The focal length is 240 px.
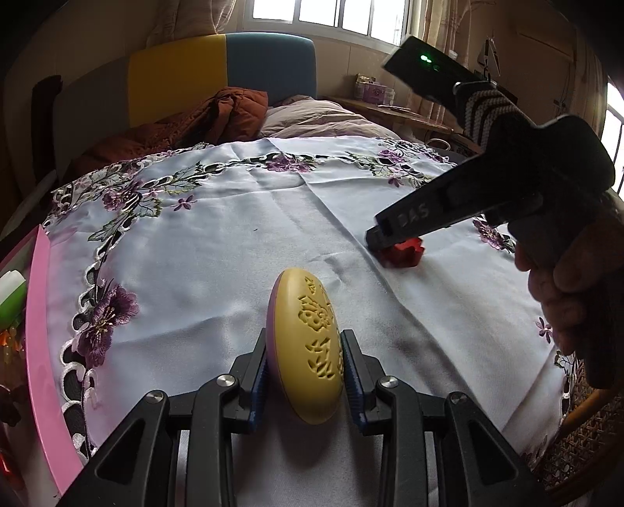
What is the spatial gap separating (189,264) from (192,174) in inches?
6.69

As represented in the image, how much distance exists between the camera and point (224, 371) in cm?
10.7

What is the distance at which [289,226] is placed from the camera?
200 millimetres

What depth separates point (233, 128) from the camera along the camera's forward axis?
1.657 feet

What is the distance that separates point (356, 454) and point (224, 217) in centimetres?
20.0

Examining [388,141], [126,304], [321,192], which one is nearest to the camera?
[126,304]

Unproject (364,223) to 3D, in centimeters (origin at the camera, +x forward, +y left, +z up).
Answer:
(21.5, -5.3, 4.5)

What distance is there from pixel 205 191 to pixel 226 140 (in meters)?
0.378

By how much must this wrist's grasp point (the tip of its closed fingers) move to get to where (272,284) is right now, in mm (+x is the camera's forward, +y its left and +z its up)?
(22, 22, 27)

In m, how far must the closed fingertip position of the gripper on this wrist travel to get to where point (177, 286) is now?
0.089

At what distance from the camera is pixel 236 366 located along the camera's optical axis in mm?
86

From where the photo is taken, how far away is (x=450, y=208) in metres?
0.076

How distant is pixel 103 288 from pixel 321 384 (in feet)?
0.552

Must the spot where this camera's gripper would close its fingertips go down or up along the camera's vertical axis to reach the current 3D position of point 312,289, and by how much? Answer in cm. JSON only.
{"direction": "up", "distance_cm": 2.7}

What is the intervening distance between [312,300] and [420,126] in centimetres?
109.7

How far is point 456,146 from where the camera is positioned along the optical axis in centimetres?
130.8

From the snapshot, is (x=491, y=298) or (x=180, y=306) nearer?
(x=180, y=306)

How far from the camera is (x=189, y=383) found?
9.9 centimetres

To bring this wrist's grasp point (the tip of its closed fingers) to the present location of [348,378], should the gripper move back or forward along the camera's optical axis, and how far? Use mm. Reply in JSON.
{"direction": "back", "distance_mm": 41}

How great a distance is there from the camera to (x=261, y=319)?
13.2cm

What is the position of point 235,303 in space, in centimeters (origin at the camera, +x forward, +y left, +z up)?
(13.8, 4.3, -1.9)

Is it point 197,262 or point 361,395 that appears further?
point 197,262

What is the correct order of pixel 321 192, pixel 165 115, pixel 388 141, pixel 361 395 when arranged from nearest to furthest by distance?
pixel 361 395
pixel 321 192
pixel 388 141
pixel 165 115

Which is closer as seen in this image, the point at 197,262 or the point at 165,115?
the point at 197,262

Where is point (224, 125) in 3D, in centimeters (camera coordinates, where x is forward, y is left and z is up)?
(49.7, 20.9, 37.0)

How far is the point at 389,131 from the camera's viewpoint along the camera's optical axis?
62.0cm
